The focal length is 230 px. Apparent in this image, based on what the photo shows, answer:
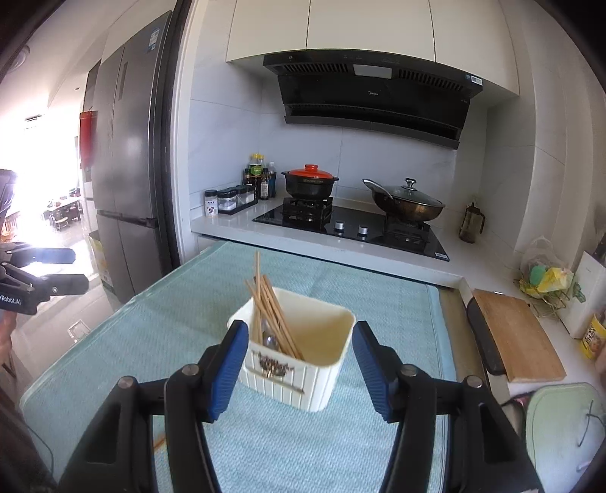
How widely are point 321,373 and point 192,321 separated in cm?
33.4

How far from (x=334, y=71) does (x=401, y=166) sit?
572mm

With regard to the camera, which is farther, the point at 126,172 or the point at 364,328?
the point at 126,172

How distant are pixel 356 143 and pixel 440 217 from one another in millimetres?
582

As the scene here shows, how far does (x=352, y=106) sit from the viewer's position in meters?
0.87

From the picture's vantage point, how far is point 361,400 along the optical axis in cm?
32.3

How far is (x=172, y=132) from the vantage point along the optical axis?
2.140 ft

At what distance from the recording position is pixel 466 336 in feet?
1.47

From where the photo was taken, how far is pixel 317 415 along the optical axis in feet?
0.99

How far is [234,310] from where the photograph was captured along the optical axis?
1.680 feet

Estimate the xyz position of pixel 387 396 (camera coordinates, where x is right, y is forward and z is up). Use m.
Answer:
(0.030, 0.067, -0.046)

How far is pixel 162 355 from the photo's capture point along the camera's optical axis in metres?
0.36

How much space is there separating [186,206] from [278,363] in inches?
30.61

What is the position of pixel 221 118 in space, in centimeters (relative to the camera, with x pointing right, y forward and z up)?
(-34.6, 85.3, 64.2)

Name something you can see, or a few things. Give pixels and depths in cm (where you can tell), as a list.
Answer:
- holder (322, 335): 37.4 cm
- wooden cutting board (518, 333)
- metal spoon (271, 339)

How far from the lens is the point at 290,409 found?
31.0cm

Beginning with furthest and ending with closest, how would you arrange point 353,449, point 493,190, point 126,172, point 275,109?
point 275,109
point 126,172
point 493,190
point 353,449

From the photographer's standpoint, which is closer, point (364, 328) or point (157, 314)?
point (364, 328)
